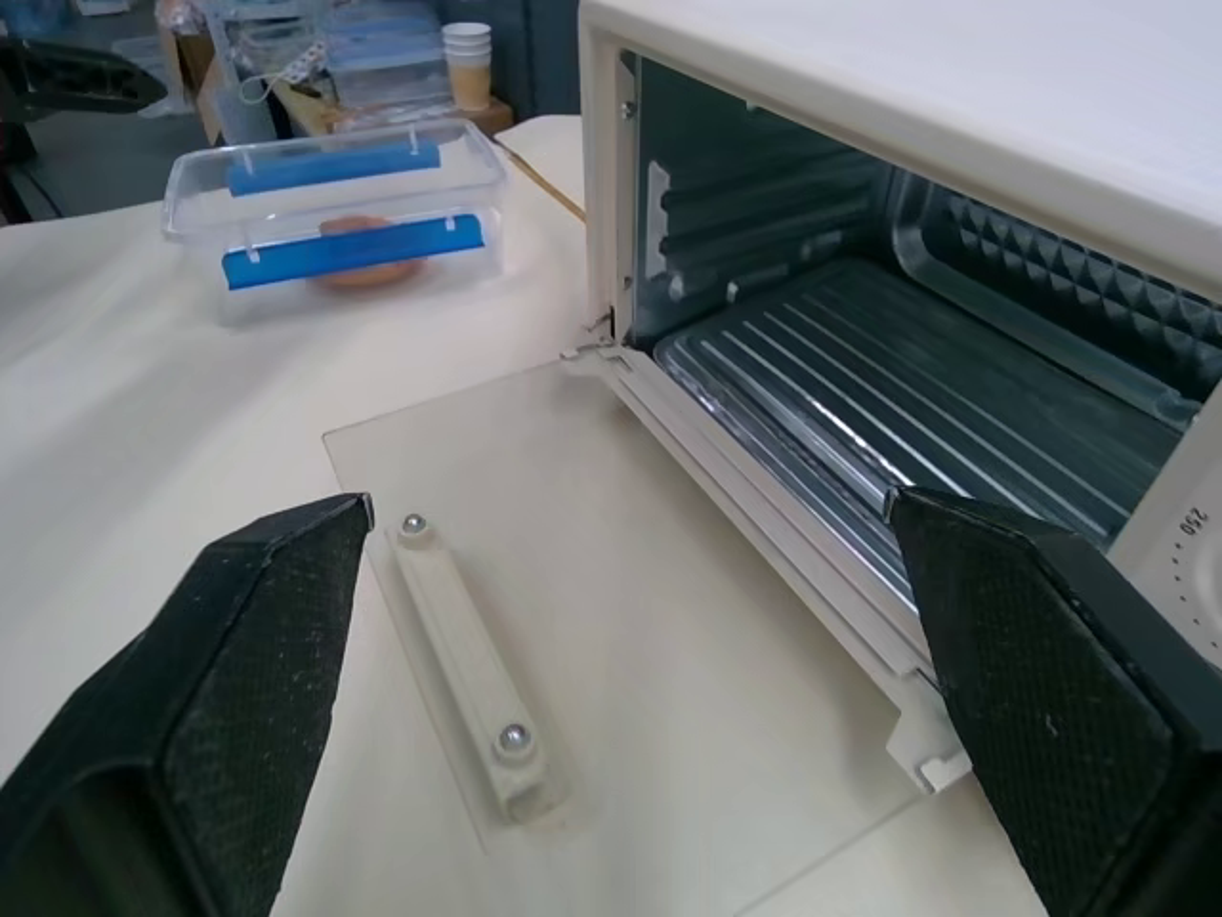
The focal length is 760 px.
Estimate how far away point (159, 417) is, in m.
0.393
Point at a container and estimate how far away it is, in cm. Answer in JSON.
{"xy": [260, 190], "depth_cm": 50.6}
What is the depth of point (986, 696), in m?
0.078
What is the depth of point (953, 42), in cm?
22.7
